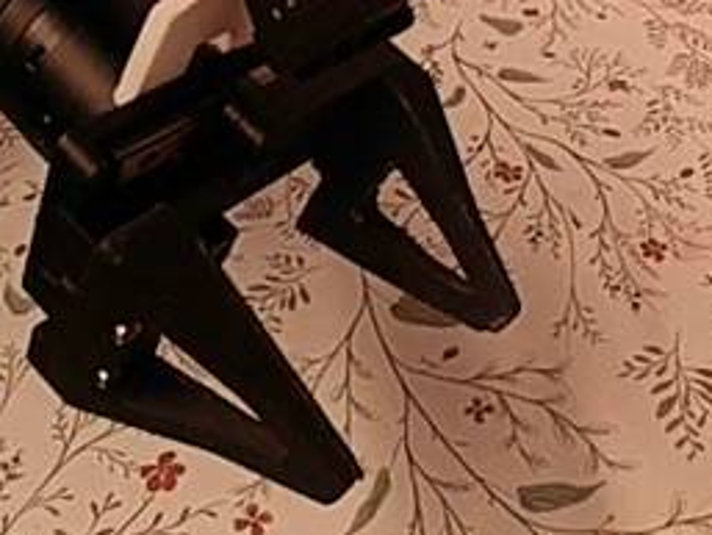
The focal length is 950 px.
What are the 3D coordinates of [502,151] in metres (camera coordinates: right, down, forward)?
(0.080, -0.063, 0.506)

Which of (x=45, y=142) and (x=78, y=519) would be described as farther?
(x=78, y=519)

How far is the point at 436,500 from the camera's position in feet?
1.180

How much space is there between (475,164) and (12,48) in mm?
306

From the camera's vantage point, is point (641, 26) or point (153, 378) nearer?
point (153, 378)

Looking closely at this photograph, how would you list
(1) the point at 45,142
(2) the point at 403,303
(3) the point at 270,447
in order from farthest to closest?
(2) the point at 403,303 → (1) the point at 45,142 → (3) the point at 270,447

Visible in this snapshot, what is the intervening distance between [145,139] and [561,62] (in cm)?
40.3

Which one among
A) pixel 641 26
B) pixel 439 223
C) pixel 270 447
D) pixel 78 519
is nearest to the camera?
pixel 270 447

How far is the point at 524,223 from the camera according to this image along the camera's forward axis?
0.465 m

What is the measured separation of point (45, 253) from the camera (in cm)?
22.8

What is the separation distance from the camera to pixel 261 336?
0.206 meters

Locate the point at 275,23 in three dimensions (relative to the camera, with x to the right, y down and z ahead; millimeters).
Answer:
(-17, -51, 194)

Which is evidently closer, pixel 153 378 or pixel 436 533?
pixel 153 378

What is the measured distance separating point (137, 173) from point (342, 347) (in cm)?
21.5

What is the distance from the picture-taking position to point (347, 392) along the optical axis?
0.402 metres

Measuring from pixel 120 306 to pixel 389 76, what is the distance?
10.6cm

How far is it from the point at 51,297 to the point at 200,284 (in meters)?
0.053

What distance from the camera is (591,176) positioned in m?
0.486

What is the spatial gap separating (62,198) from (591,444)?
0.799 feet

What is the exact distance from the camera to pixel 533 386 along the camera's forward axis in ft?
1.292

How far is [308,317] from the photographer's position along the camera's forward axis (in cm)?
43.3

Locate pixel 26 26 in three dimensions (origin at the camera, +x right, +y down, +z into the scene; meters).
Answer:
(-0.088, -0.065, 0.237)

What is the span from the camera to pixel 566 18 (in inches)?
23.65
